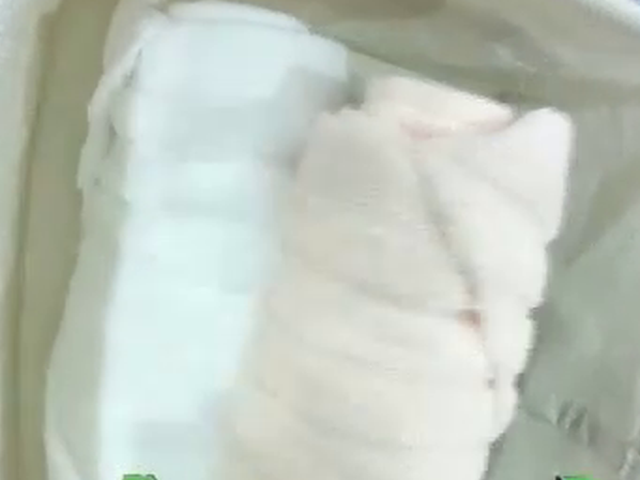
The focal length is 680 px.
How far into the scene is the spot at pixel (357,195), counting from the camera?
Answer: It's roughly 6.5 in from the lens.
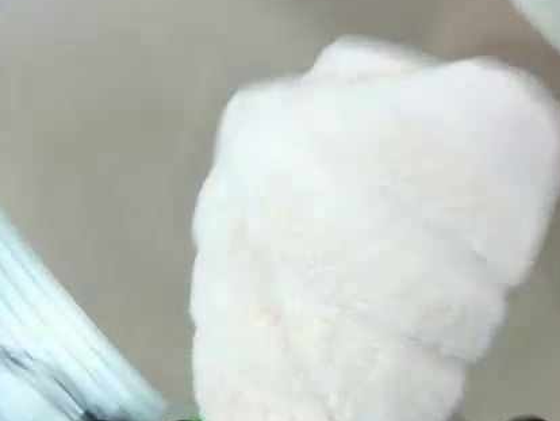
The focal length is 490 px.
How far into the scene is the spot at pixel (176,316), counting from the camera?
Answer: It's roughly 11.3 in from the lens.
